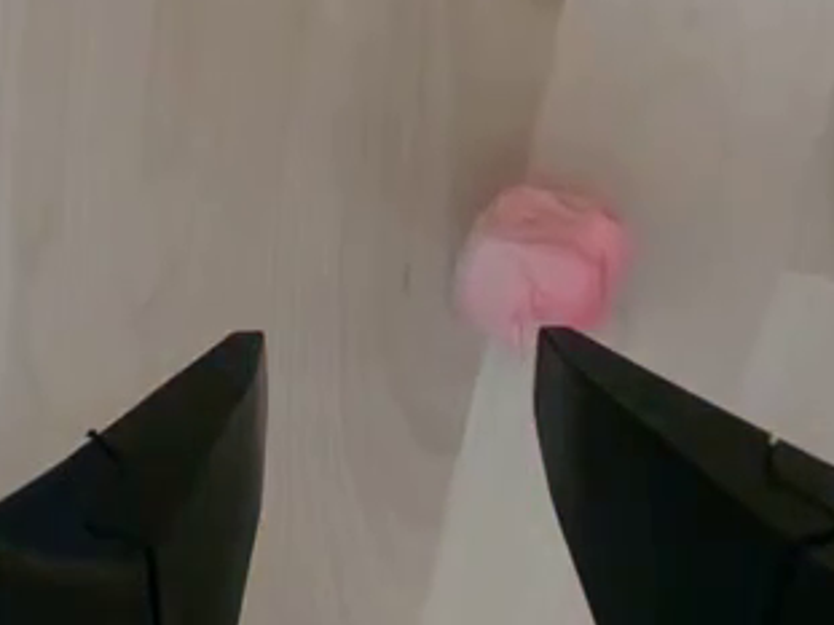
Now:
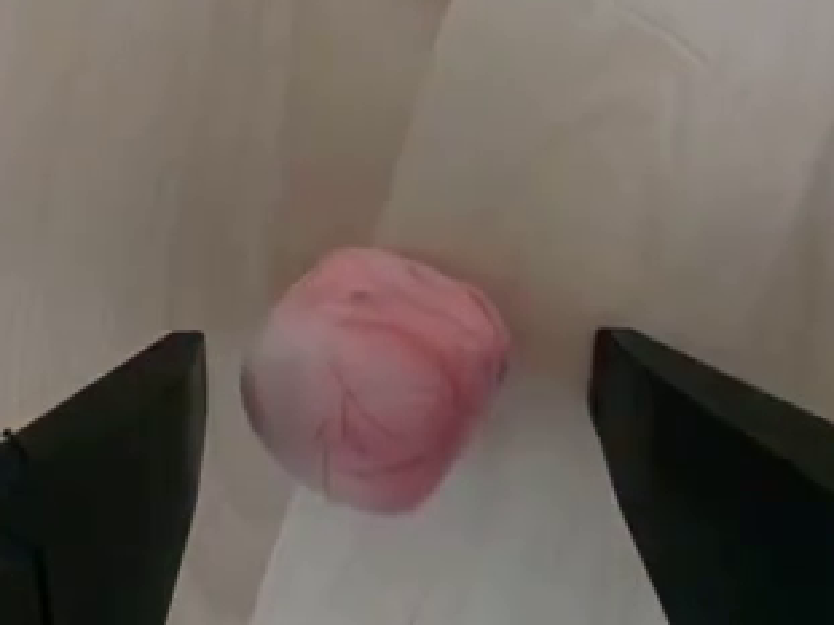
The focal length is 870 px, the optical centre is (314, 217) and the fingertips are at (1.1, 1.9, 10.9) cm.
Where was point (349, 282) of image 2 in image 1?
[520, 212]
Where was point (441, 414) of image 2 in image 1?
[593, 292]
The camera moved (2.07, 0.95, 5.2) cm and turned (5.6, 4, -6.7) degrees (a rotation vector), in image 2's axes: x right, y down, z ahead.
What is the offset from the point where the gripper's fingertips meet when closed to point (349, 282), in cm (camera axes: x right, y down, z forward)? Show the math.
Match in image 1: (520, 212)
Lens distortion: small
Corrected for the turn = (520, 212) rotated by (-5.6, -4, 6.7) degrees = (452, 317)
Disparity in x = 452 - 349 = 103 px
Pixels from centre = 452 - 314 = 138 px
Depth = (focal length · move right - pixels from centre · move ahead) / disparity = (870 · 2.07 - 138 · 5.2) / 103 = (1800.9 - 717.6) / 103 = 1083.3 / 103 = 10.5 cm
Right of the camera = (x - centre x) · depth / focal length = (349 - 314) · 10.5 / 870 = 0.4 cm
Down from the camera = (y - centre y) · depth / focal length = (282 - 217) · 10.5 / 870 = 0.8 cm
From the fingertips = (right, down, depth) - fingertips = (0.4, 0.8, 10.5) - (1.1, 1.9, 10.9) = (-0.7, -1.1, -0.4) cm
Between the fingers? maybe
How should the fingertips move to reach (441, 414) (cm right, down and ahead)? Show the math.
Match in image 1: (593, 292)
Lens distortion: small
Corrected for the turn = (593, 292) rotated by (-5.6, -4, 6.7) degrees = (516, 405)
Disparity in x = 516 - 441 = 75 px
Pixels from centre = 516 - 314 = 202 px
Depth = (focal length · move right - pixels from centre · move ahead) / disparity = (870 · 2.07 - 202 · 5.2) / 75 = (1800.9 - 1050.4) / 75 = 750.5 / 75 = 10.0 cm
Right of the camera = (x - centre x) · depth / focal length = (441 - 314) · 10.0 / 870 = 1.5 cm
Down from the camera = (y - centre y) · depth / focal length = (414 - 217) · 10.0 / 870 = 2.3 cm
From the fingertips = (right, down, depth) - fingertips = (1.5, 2.3, 10.0) - (1.1, 1.9, 10.9) = (0.4, 0.4, -0.9) cm
Between the fingers? yes
